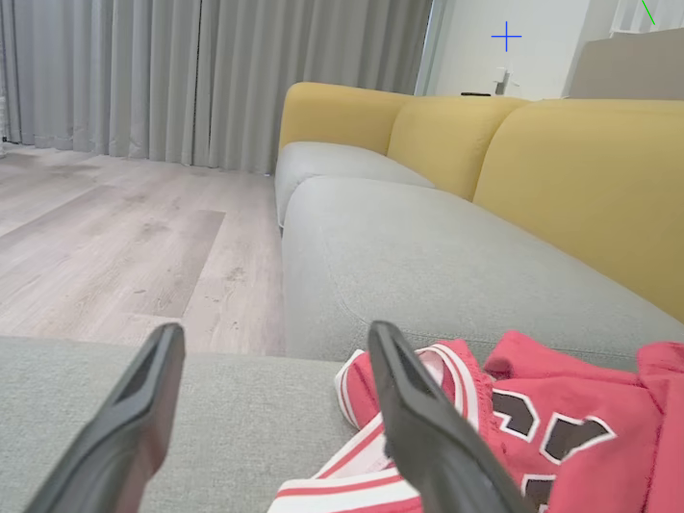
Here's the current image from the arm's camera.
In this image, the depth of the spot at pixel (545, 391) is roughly 1.0 feet.
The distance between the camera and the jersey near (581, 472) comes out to 0.8 feet.
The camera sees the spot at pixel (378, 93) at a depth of 9.0 feet.
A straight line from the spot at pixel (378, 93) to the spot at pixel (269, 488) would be 8.9 feet long.
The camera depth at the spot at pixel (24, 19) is 9.8 feet.
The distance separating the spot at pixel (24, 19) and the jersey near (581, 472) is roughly 12.9 feet.
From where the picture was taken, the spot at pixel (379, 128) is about 8.9 feet away.
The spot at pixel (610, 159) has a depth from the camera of 3.5 feet.
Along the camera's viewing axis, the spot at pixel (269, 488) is 0.8 feet out.
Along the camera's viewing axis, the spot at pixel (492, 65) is 7.8 feet out.
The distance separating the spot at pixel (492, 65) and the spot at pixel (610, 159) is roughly 4.9 feet.
